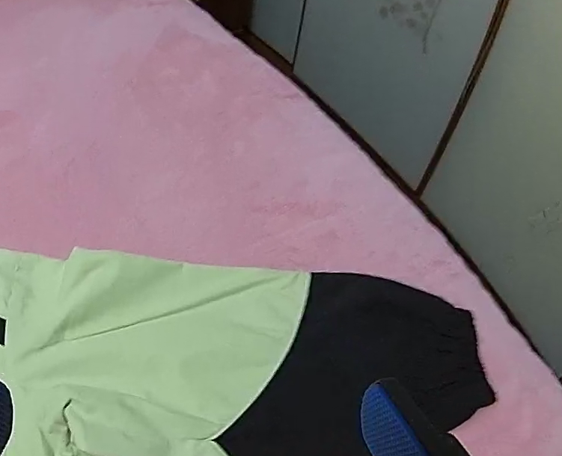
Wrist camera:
Question: What's the spatial distance between the pink bed @ (185,111) and the point at (134,373), in centimeters? Use a full sentence.
Answer: The distance separating the pink bed @ (185,111) and the point at (134,373) is roughly 38.1 cm.

Question: Where along the depth axis is the pink bed @ (185,111), counting from the camera, in centimeters? Use a full sentence.
Answer: The camera sees the pink bed @ (185,111) at a depth of 60.2 cm.

Question: Kindly provide the distance between the point at (389,188) and the point at (432,253). Give it in centimeters. Use a full sentence.
Answer: The point at (432,253) lies at a distance from the point at (389,188) of about 10.4 cm.

Question: With the point at (134,373) as zero, what's the depth of the point at (440,182), in centimeters? Use a full sentence.
Answer: In this image, the point at (440,182) is behind the point at (134,373) by roughly 93.7 cm.

